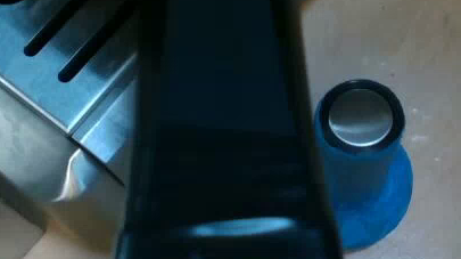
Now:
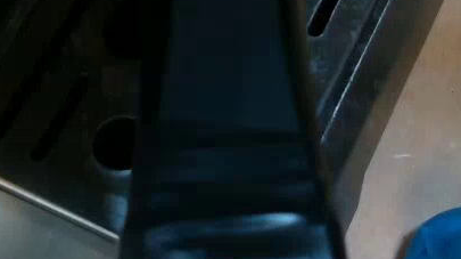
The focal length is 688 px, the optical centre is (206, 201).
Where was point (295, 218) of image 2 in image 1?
moved
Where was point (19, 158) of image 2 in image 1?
out of view
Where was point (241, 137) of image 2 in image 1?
moved
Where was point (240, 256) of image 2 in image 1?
moved
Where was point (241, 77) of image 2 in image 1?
moved
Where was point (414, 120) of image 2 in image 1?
[337, 28]
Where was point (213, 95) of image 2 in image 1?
moved
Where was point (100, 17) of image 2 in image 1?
out of view
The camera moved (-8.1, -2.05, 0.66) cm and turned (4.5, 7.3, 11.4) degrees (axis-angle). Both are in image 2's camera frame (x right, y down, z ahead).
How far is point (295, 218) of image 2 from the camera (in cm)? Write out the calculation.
Same point in image 1: it moved, so can't triangulate
Depth ≈ 7.8 cm
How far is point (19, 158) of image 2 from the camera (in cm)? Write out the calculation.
Same point in image 1: out of view, so can't triangulate
Depth ≈ 22.5 cm
